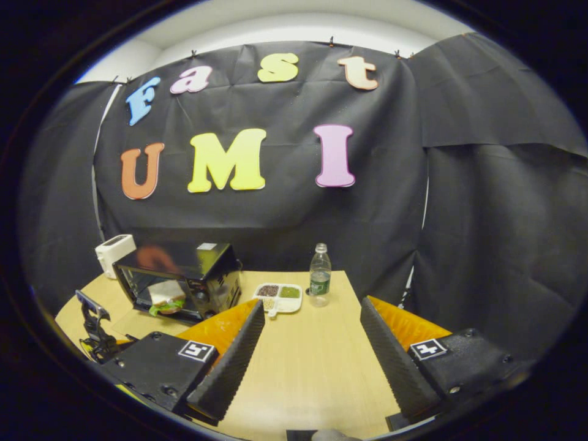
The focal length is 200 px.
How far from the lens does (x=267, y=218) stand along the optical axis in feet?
2.690

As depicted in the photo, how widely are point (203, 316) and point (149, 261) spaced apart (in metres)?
0.237

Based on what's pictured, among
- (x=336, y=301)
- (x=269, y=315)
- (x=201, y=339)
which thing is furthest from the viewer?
(x=336, y=301)

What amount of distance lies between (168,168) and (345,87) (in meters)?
0.920

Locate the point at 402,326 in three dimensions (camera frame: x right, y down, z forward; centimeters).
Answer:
(6.3, 7.2, 8.8)

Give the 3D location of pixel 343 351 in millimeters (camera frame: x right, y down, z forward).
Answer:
(109, 344, 348)

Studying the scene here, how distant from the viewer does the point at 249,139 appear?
0.763 m

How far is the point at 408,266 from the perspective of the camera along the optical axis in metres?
0.878

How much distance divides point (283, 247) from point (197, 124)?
0.762 m

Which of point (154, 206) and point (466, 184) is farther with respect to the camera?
point (154, 206)

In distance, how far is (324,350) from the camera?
0.362m

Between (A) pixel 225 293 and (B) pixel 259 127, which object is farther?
(B) pixel 259 127

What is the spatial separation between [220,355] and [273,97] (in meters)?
0.959

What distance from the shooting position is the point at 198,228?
0.817m

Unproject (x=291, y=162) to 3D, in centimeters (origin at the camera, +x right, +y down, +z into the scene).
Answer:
(-1.1, -27.1, 77.5)

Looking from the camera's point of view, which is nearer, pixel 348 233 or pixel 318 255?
pixel 318 255

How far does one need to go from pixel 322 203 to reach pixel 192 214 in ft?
1.903

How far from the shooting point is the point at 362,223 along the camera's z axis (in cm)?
82.8

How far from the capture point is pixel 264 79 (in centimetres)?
69.3

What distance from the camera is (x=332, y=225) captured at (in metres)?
0.830

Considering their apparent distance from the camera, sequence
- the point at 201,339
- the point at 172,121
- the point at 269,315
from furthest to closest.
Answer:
the point at 172,121, the point at 269,315, the point at 201,339

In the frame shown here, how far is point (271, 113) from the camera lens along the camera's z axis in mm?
742

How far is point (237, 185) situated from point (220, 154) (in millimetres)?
177
